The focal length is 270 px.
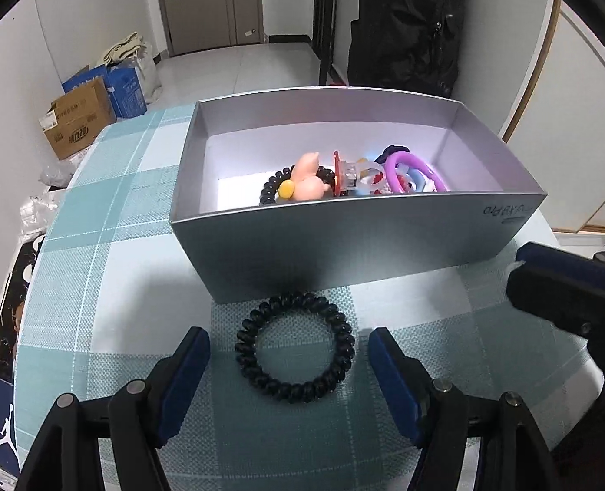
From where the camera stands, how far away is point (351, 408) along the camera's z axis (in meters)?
0.100

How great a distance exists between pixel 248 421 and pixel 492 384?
12.6 centimetres

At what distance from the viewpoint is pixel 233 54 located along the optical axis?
162.4cm

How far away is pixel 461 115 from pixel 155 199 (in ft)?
0.752

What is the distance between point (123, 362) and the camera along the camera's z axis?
10.3cm

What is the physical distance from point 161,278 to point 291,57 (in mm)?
1989

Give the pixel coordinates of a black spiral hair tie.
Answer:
(294,393)

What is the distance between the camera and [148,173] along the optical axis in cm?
18.4

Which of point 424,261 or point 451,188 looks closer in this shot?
point 424,261

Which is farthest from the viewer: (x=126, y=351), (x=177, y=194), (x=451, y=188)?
(x=451, y=188)

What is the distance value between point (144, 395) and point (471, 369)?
14.5 centimetres

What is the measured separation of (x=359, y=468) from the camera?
0.272 feet

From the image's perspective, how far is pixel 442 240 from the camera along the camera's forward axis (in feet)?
0.376

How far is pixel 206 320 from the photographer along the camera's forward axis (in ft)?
0.396

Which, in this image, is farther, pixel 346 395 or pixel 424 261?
pixel 424 261

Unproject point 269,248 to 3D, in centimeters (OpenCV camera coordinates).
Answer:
(-1.2, 0.1, 9.6)

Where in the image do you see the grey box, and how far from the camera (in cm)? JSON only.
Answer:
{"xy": [358, 251], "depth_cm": 10.8}

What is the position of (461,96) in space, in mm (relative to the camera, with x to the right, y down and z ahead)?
(313, -297, 398)

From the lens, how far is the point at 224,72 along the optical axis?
1.363 m
